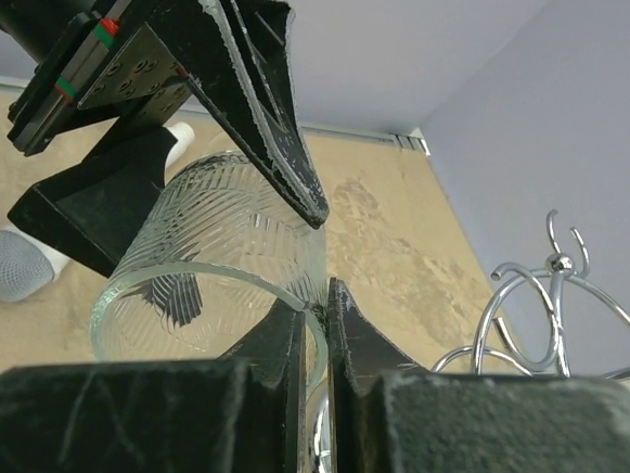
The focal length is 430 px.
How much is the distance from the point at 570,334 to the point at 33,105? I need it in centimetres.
64.8
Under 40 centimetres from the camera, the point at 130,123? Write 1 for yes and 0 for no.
1
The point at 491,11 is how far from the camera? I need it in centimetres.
56.5
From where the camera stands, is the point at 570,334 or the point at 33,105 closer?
point at 33,105
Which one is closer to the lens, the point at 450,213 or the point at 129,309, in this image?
point at 129,309
